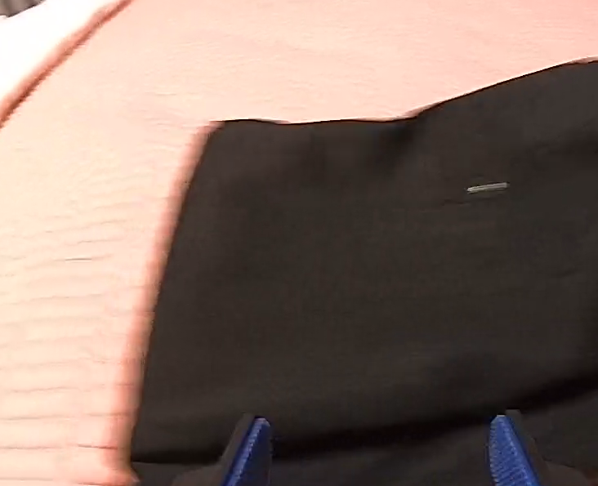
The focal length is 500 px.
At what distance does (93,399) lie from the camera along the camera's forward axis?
0.254 m

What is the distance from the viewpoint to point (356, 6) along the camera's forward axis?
0.673 m

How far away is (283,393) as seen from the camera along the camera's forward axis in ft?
0.627

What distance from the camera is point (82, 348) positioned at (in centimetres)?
28.4

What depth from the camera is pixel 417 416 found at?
0.577 ft

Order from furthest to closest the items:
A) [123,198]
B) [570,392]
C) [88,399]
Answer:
[123,198] → [88,399] → [570,392]

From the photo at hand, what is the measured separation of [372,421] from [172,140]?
347 millimetres

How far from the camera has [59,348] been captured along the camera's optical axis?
0.287 meters

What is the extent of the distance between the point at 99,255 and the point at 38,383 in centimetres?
10.8

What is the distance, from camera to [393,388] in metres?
0.182

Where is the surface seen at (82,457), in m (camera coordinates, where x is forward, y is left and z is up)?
(0.227, 0.116, -0.105)

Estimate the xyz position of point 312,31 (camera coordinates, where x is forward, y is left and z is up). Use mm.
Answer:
(609, -9, 272)

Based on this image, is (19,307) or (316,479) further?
(19,307)

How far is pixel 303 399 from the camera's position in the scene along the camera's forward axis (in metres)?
0.187

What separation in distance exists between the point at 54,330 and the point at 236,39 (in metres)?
0.476

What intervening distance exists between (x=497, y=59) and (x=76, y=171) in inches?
17.21

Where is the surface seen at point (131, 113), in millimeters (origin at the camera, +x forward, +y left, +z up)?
(524, 188, 145)

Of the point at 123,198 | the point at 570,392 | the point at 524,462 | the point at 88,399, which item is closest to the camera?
the point at 524,462

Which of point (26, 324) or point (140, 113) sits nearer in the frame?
point (26, 324)

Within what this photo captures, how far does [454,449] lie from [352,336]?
0.063 metres

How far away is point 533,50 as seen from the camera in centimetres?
48.5

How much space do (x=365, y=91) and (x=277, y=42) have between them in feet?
0.658

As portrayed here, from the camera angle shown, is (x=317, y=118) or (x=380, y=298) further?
(x=317, y=118)
